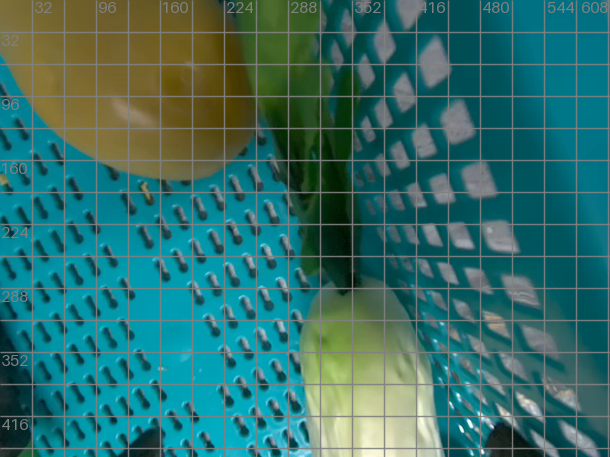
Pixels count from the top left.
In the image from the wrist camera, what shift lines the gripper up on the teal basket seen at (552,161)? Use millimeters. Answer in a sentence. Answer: Move 32mm to the right and 76mm up.
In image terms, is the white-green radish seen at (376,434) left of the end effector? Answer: No
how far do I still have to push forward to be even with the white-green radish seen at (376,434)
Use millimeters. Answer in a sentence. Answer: That'd be 17mm.
